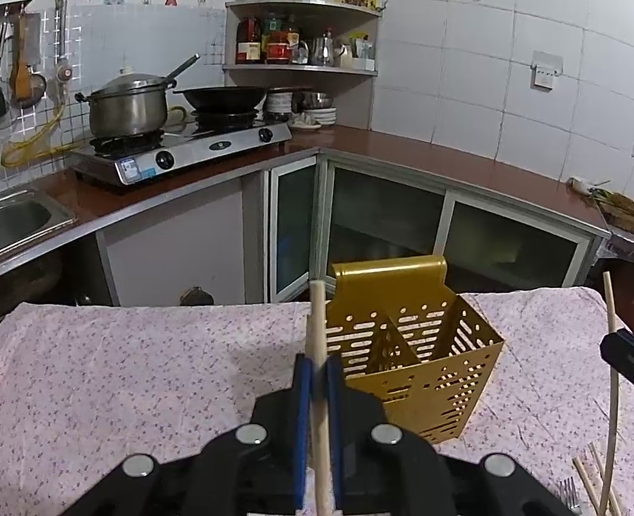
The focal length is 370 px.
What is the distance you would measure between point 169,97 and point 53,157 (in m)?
0.53

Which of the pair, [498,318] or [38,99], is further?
[38,99]

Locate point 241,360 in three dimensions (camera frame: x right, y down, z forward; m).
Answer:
(-0.087, 0.118, 0.407)

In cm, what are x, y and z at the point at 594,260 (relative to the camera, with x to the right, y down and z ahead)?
(93.9, 0.0, 98.3)

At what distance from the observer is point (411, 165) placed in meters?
1.25

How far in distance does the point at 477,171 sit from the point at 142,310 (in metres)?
1.26

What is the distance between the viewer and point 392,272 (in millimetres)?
298

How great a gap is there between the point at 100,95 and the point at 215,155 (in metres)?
0.39

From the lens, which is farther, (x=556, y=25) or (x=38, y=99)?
(x=556, y=25)

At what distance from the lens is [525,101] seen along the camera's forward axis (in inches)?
53.03

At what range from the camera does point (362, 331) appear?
1.041 feet

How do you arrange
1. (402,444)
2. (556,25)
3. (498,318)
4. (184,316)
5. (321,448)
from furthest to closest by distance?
(556,25), (498,318), (184,316), (321,448), (402,444)

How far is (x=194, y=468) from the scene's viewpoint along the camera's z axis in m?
0.06

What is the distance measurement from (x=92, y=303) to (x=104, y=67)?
2.810ft

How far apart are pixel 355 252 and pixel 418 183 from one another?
1.441ft

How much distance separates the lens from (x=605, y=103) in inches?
44.19

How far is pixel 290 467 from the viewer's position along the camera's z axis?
0.07m

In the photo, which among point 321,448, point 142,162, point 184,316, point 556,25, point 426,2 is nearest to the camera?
point 321,448

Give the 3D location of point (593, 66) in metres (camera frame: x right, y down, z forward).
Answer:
(1.192, -0.837, 1.089)

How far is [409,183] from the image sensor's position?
1.24 m

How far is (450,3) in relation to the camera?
4.355ft

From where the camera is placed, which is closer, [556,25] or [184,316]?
[184,316]

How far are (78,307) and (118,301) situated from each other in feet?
1.40
